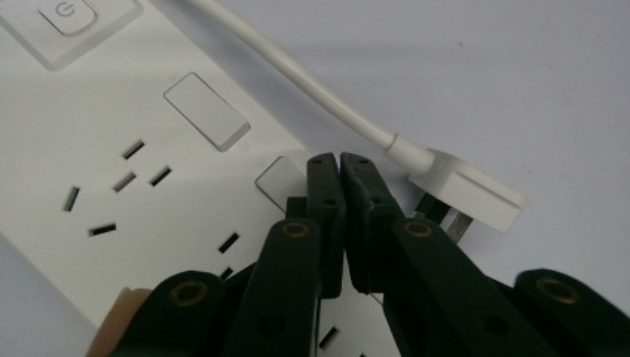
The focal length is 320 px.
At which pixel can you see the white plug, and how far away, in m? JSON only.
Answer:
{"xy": [465, 191], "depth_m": 0.112}

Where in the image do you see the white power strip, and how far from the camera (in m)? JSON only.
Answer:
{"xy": [134, 149], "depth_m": 0.106}

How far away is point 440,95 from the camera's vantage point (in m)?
0.157

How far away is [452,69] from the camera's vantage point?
0.531 feet

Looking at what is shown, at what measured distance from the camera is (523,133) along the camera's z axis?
0.525 feet

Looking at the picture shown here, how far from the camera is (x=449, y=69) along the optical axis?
162 mm

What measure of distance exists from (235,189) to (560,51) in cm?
19.0

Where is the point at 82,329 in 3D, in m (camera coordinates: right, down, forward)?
(-0.082, 0.053, 0.113)

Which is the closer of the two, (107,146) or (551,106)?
(107,146)

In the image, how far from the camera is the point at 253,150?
112mm

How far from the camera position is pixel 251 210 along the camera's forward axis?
108 millimetres

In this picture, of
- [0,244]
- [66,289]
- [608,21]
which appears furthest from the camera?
[608,21]

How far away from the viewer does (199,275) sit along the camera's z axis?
0.203 feet

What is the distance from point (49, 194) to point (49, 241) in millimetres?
15

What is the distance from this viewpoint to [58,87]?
0.106 metres

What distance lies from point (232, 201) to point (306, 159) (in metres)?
0.029

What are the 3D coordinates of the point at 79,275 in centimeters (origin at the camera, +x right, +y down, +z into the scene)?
(-7.0, 2.9, 9.5)

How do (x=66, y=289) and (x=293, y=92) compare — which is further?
(x=293, y=92)

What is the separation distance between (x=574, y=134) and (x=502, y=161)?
0.154 feet
